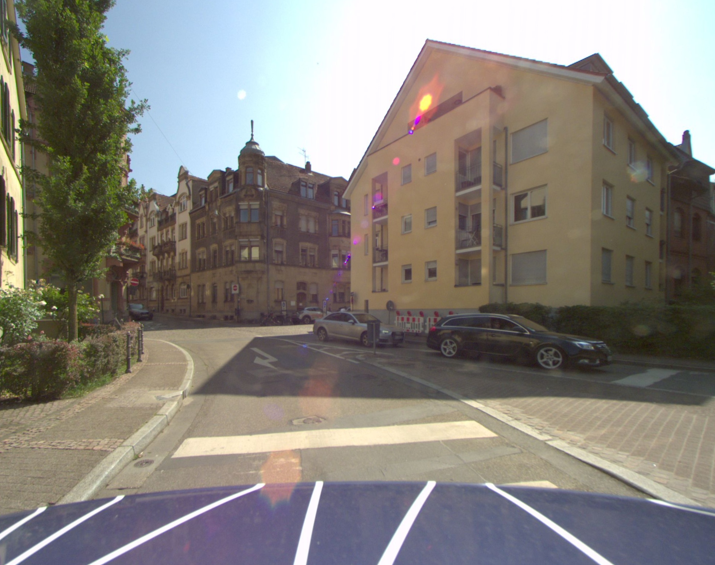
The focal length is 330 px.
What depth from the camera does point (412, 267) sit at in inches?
739

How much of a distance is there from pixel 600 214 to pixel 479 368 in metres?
9.49

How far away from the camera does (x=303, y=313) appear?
2806cm

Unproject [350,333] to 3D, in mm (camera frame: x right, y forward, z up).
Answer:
(-363, 13872, -2162)

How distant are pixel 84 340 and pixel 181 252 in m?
29.9

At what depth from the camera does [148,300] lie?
4368 cm

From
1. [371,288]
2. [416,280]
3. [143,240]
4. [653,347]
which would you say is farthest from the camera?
[143,240]

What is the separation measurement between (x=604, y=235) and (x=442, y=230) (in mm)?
6332

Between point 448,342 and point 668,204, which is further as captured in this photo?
point 668,204

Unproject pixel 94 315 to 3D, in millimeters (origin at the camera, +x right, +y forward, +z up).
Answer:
(-8779, 10018, -1075)

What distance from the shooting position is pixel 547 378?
8.54 metres

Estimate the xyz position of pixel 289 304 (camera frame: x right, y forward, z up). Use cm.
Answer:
(-666, 3115, -210)

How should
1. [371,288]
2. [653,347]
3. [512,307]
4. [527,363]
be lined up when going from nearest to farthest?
[527,363], [653,347], [512,307], [371,288]

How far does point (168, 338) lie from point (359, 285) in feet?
42.5

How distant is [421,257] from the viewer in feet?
60.4

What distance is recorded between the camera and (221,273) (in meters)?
31.8

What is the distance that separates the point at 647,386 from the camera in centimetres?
779

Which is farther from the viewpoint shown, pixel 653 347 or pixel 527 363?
pixel 653 347

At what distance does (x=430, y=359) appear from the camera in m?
11.0

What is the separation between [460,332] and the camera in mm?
10569

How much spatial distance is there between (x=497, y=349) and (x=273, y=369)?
20.4ft

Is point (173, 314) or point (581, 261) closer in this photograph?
point (581, 261)

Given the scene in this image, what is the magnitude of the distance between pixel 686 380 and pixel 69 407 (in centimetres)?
1313
